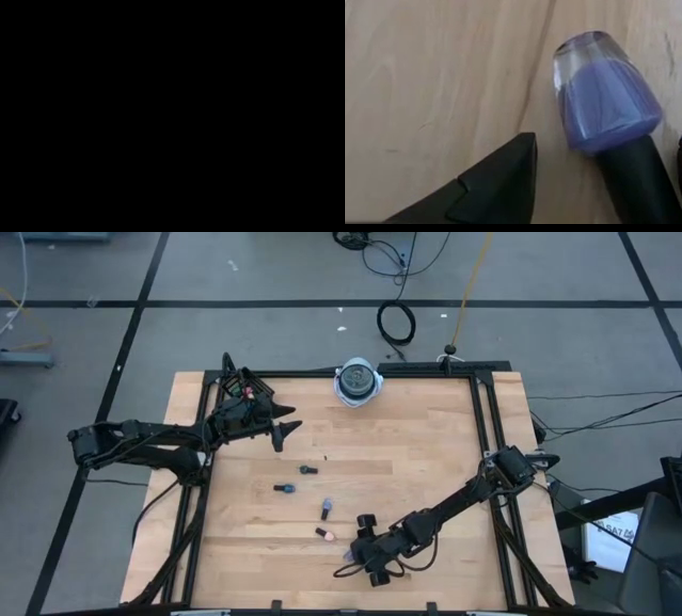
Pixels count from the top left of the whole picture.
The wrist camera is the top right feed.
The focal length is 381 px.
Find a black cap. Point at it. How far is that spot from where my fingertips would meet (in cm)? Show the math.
Where the fingertips would meet: pixel (604, 146), depth ≈ 10.9 cm
Black cap: pixel (647, 210), depth ≈ 9.2 cm
Forward = object depth - fingertip depth = 9.2 - 10.9 = -1.7 cm
Right of the fingertips ≈ 0.9 cm
Down from the fingertips ≈ 1.3 cm
Straight-line distance = sqrt(forward^2 + right^2 + down^2) = sqrt((-1.7)^2 + 0.9^2 + 1.3^2) = 2.3 cm
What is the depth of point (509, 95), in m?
0.117
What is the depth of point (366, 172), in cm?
10.8
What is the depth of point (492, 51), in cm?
12.0
